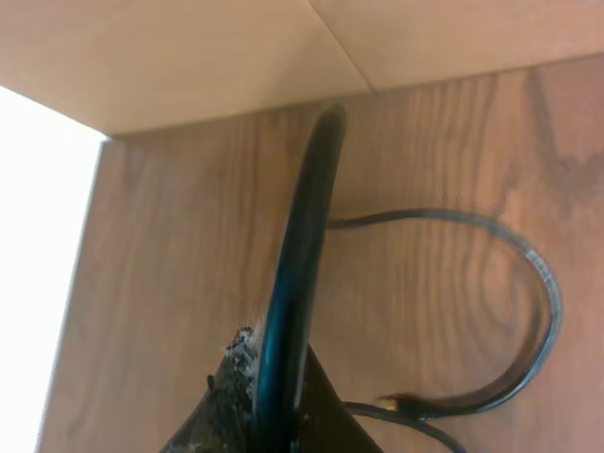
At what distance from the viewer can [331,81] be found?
1.218 ft

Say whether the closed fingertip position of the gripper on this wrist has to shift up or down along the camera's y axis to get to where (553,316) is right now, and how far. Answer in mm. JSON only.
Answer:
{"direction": "down", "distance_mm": 22}

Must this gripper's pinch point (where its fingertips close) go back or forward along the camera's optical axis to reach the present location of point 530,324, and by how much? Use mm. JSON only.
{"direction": "forward", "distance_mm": 183}

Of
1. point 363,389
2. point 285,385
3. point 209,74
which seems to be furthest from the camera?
point 209,74

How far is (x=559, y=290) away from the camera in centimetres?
27.4

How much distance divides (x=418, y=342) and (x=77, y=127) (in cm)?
52.9

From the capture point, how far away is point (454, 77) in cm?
33.8

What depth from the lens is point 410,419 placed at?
0.982 ft

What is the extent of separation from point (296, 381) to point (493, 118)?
0.30 m

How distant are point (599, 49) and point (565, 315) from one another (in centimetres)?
17.8

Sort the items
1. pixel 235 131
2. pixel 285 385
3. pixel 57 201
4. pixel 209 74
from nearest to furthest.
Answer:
pixel 285 385 → pixel 209 74 → pixel 235 131 → pixel 57 201

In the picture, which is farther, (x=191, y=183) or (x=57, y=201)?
(x=57, y=201)

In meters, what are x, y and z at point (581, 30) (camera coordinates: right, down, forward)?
(0.180, -0.127, 0.282)

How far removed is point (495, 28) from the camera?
287 mm

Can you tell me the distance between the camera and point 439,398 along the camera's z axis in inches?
11.55

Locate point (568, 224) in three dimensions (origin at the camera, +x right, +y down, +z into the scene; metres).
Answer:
(0.170, -0.001, 0.279)

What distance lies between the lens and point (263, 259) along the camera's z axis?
0.39m

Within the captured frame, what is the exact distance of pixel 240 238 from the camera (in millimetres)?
415

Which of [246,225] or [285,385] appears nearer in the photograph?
[285,385]

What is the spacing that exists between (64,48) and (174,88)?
108mm

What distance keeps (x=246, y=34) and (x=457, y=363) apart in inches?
11.49

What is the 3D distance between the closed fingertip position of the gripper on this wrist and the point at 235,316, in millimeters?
312

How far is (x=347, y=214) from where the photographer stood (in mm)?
359

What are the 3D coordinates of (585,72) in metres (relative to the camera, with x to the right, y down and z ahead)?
(0.190, -0.104, 0.293)

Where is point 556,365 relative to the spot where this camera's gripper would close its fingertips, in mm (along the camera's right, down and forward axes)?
(165, 51, 172)

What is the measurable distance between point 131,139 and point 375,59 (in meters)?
0.37
